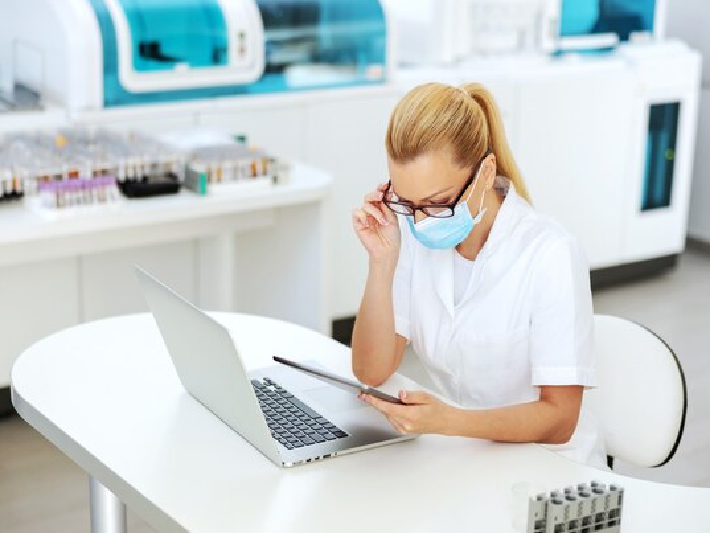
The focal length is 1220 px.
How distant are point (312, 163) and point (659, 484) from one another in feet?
7.72

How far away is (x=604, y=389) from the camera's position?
2.25 metres

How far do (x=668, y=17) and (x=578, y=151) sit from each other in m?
1.20

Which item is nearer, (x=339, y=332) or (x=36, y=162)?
(x=36, y=162)

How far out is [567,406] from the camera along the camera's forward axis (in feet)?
6.62

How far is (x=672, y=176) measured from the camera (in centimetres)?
500

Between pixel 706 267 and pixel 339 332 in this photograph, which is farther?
pixel 706 267

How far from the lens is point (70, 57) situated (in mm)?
3425

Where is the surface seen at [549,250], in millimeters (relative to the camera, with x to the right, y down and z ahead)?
(329, -27, 2067)

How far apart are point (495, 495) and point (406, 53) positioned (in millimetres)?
2987

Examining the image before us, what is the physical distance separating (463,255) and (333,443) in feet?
1.55

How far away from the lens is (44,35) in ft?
11.6

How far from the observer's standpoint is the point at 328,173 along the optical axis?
3.70 metres

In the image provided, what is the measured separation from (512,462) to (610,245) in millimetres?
3076

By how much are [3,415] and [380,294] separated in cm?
184

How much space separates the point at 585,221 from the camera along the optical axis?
4.74 meters

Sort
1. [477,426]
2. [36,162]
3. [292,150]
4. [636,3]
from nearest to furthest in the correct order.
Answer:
[477,426], [36,162], [292,150], [636,3]

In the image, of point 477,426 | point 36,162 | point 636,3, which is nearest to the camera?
point 477,426

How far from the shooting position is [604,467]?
2127mm

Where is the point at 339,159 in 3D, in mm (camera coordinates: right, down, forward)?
(-52, -354, 4045)

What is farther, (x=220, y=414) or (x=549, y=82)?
(x=549, y=82)

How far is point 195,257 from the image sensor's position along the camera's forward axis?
385 cm

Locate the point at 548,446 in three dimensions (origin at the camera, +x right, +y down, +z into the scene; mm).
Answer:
(325, 302, 2054)
